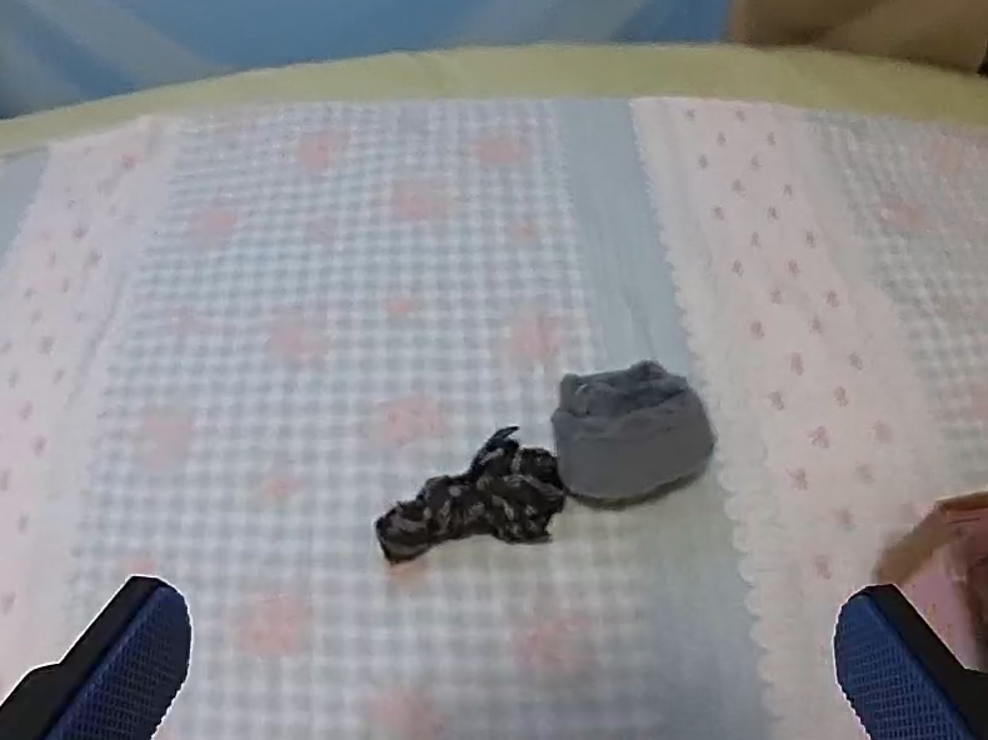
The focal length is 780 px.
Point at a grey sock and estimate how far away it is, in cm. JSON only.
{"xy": [629, 430], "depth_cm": 42.2}
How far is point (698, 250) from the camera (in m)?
0.599
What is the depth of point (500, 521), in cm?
44.7
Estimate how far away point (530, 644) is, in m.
0.427
